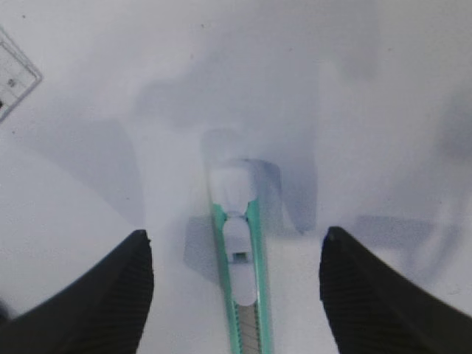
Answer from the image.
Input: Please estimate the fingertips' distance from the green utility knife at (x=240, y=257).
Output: 0.8 cm
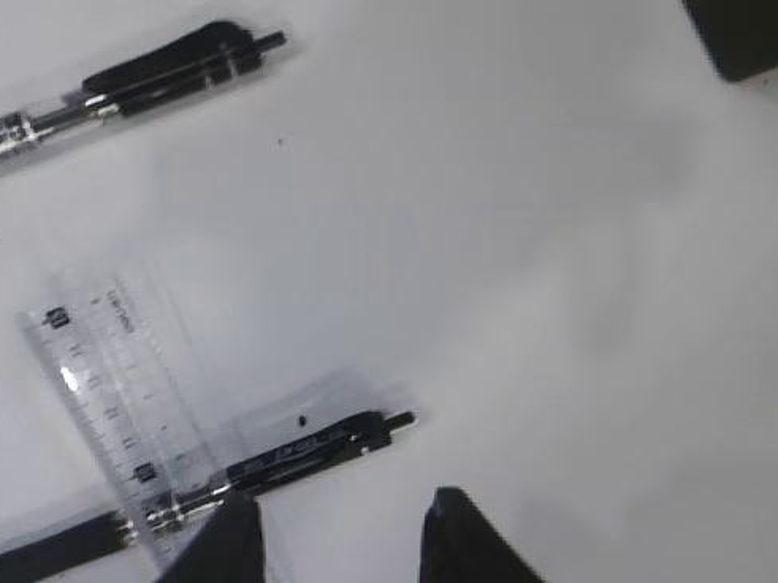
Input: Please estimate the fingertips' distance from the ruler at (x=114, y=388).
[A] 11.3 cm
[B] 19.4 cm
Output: A
